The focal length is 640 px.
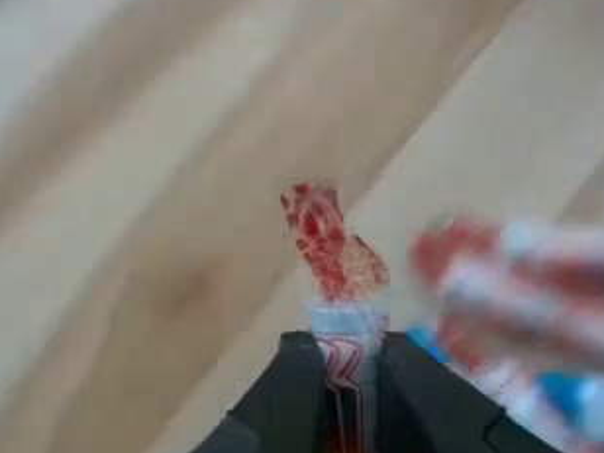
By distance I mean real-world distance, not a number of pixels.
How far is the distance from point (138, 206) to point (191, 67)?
0.132 feet

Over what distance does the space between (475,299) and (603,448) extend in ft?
0.150

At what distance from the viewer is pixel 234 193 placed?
0.550ft

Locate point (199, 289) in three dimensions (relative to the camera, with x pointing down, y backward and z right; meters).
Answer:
(0.016, -0.164, -0.027)

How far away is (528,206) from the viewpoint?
0.554 feet

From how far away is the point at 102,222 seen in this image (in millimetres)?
166

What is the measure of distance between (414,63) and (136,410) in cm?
11.7

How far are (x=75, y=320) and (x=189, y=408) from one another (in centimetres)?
3.7

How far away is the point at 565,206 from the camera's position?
16.9cm

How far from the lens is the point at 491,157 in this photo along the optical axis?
17.1 centimetres

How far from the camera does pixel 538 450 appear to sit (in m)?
0.066

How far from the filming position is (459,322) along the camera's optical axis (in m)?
0.160

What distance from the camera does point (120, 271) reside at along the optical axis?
0.164 metres

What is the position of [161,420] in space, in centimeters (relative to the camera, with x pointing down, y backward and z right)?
(4.9, -15.9, -3.6)

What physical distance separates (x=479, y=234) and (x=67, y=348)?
0.361 ft

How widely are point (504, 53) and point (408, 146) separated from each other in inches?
1.46

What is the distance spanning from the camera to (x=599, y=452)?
0.150 meters

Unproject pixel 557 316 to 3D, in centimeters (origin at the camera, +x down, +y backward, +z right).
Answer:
(2.2, -15.5, 6.2)
